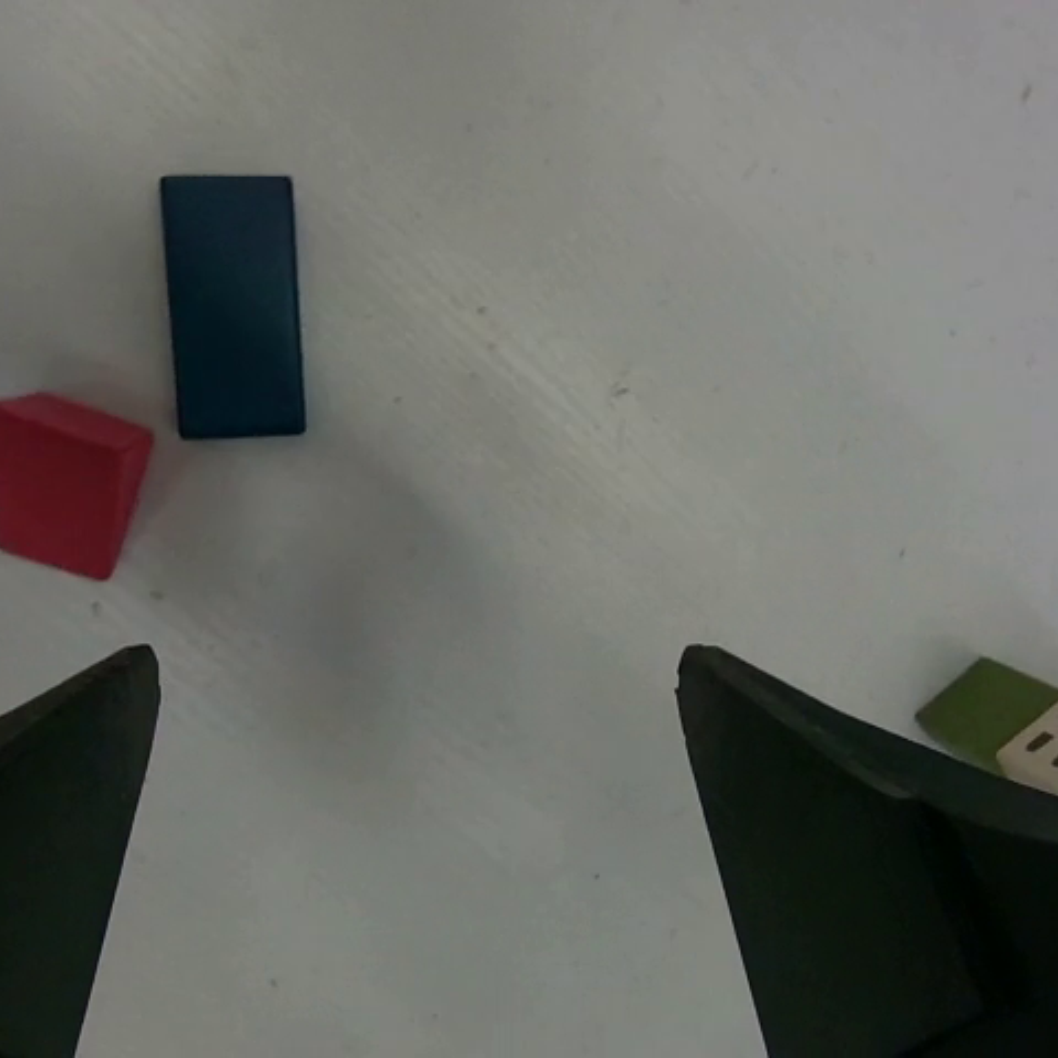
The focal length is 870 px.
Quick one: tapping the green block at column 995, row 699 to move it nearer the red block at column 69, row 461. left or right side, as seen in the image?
Right

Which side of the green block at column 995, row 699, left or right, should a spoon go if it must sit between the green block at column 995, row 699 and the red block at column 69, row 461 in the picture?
Left

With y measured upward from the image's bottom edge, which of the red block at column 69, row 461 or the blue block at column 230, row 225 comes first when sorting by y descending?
The blue block

